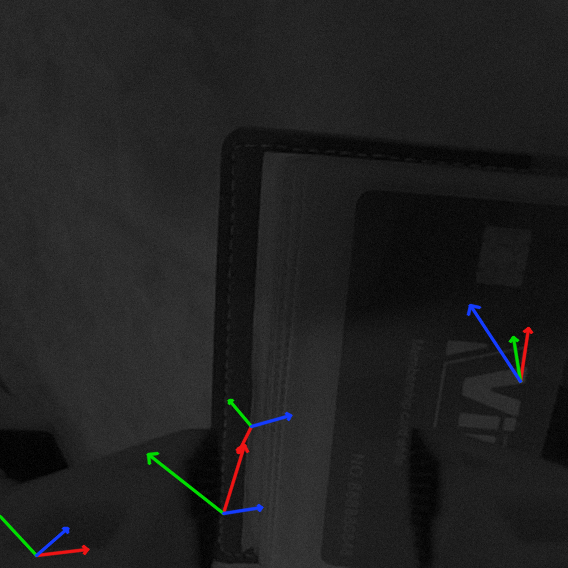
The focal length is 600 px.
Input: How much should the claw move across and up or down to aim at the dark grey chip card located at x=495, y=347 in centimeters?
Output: Shift it 3.3 centimeters right and 0.6 centimeters up.
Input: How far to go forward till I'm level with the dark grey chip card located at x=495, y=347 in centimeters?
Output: Close to 1.9 centimeters.
